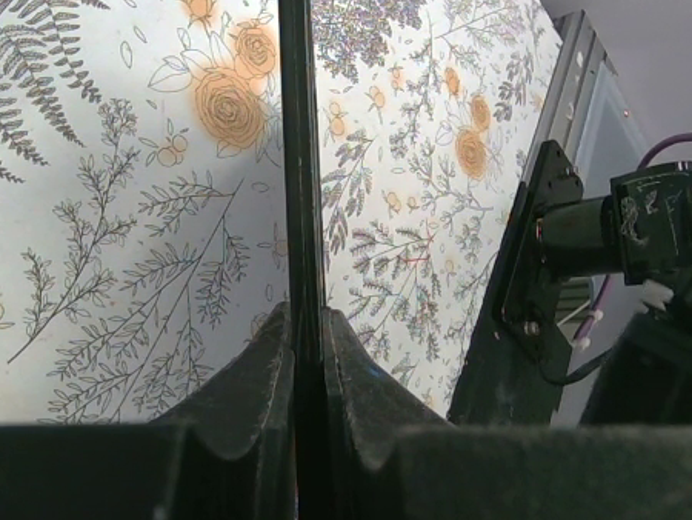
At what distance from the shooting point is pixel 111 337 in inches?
9.69

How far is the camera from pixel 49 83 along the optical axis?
24.0 cm

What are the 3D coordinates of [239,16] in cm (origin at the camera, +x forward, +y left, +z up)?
(31.6, 5.7, 13.0)

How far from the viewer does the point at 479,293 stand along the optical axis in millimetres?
443

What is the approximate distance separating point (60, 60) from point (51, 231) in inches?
2.88

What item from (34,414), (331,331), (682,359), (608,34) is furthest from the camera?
(608,34)

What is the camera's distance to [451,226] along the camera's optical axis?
429 mm

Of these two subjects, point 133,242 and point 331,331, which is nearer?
point 331,331

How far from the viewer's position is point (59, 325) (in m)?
0.23

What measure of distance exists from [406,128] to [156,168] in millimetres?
193

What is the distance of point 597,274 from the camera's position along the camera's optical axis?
1.592ft

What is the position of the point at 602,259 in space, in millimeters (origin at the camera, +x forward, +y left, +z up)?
(467, -194, 1)

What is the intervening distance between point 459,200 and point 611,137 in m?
0.32

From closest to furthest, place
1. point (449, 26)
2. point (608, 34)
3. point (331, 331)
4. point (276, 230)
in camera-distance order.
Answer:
point (331, 331), point (276, 230), point (449, 26), point (608, 34)

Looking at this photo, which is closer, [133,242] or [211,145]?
[133,242]

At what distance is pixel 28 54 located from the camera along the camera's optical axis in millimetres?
235

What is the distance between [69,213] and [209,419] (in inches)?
7.52

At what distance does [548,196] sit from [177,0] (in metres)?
0.35

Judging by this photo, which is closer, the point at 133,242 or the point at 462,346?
the point at 133,242

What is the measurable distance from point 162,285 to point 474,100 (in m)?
0.31

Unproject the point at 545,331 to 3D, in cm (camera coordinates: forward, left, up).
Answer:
(50.0, -16.2, -5.8)

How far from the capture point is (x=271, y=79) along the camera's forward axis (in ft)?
1.07

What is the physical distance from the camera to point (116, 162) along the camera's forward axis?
257 mm
